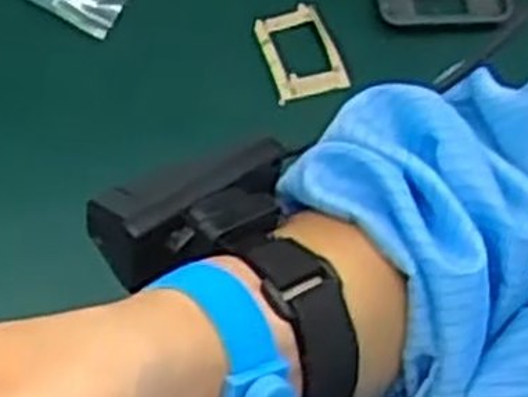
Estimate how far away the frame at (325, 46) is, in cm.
58.1
